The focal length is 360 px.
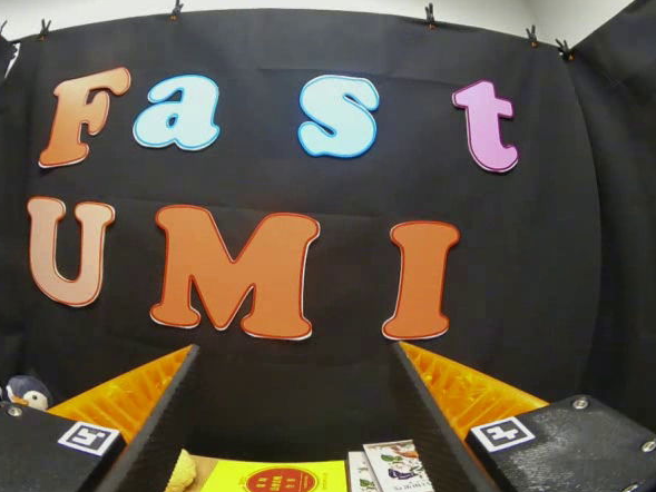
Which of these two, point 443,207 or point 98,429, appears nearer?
point 98,429

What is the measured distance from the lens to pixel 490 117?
0.874 m

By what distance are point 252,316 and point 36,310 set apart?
647mm

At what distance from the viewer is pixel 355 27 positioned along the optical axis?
90.9 cm

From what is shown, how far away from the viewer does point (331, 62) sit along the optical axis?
0.871 meters

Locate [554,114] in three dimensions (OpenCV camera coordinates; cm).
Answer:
(70.5, -42.9, 89.5)

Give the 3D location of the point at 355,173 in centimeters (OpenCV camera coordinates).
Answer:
(6.5, -18.9, 81.6)

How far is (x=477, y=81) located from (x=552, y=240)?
55.6 cm

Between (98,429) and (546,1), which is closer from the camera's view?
(98,429)

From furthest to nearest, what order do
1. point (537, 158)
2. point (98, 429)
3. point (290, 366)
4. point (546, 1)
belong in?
point (546, 1), point (537, 158), point (290, 366), point (98, 429)

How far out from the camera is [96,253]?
778 mm

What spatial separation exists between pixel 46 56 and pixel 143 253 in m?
0.998

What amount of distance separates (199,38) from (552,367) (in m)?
1.457

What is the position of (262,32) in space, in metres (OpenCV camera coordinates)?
(-0.185, -0.708, 0.881)

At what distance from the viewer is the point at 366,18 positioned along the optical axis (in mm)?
924

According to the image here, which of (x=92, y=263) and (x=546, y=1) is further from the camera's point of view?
(x=546, y=1)

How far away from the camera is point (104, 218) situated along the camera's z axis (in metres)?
0.785

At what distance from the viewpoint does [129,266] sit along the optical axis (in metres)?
0.778

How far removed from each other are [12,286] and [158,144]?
2.252ft

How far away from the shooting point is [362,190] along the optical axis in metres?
0.812

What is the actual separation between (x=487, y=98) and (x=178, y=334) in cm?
106.4

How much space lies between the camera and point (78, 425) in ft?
0.235

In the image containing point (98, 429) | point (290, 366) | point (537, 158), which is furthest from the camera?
point (537, 158)
